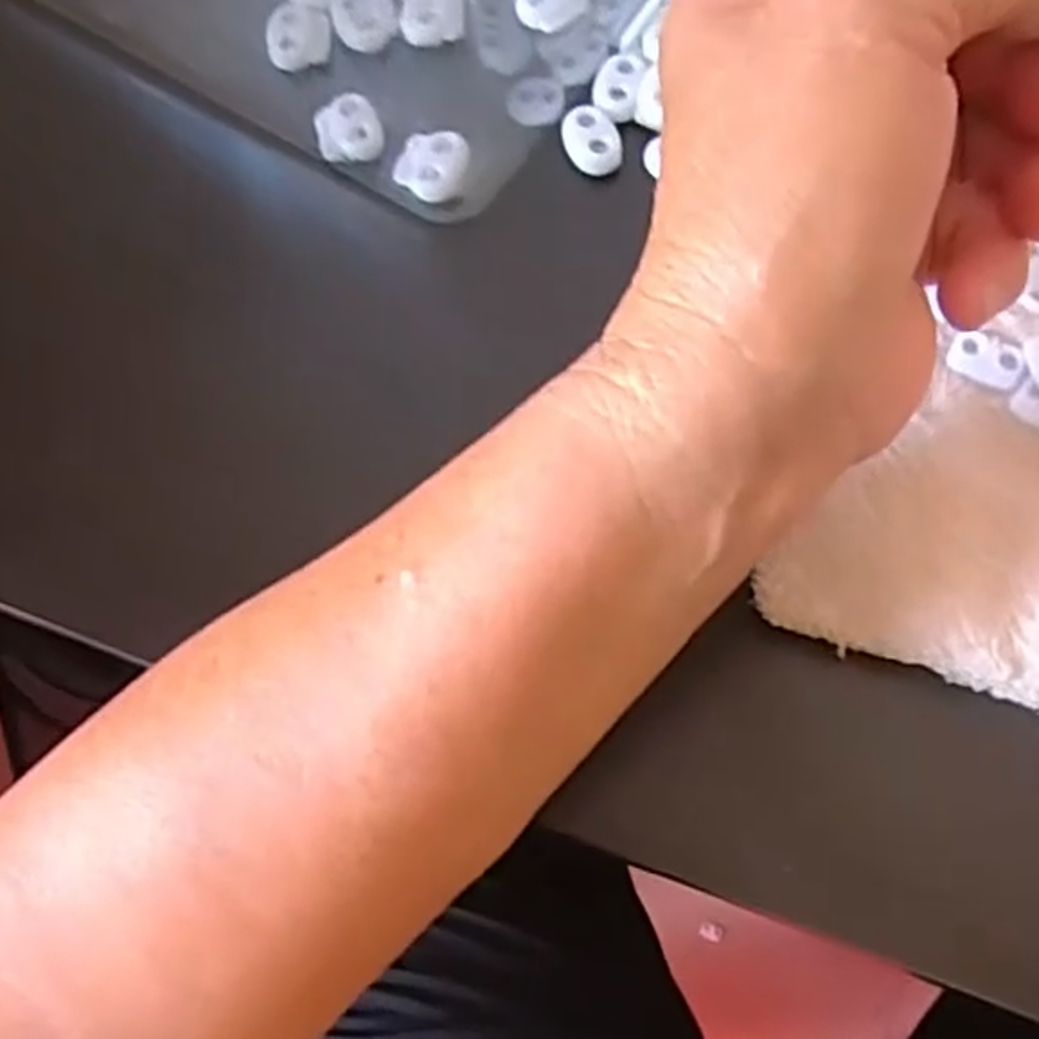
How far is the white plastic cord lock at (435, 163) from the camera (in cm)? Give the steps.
Opposite edges: (393, 167), (468, 167)
Real size ≈ 2.2 cm
Size in the image = 468 − 393 = 75 px
Focal length ≈ 1050 px
Depth = focal length × real size ÷ size in the image = 1050 × 2.2 ÷ 75 = 30.8 cm
